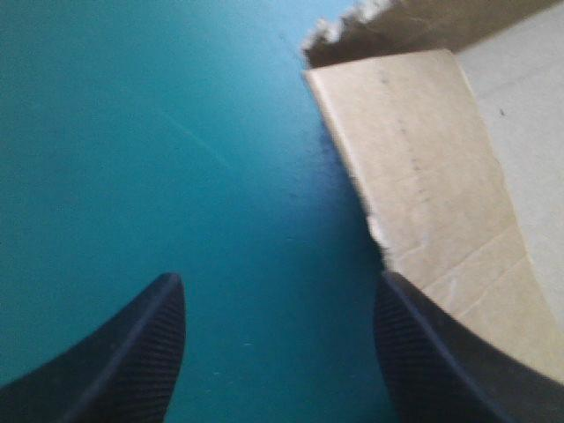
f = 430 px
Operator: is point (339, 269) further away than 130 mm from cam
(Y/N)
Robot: Y
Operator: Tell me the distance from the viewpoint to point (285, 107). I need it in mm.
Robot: Somewhere near 271 mm.
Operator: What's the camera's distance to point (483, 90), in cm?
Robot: Close to 24 cm.
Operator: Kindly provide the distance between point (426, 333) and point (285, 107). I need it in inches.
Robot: Close to 8 in.
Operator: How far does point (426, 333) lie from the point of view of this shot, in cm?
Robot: I'd estimate 9 cm.
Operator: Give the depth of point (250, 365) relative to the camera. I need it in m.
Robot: The camera is 0.28 m from point (250, 365).
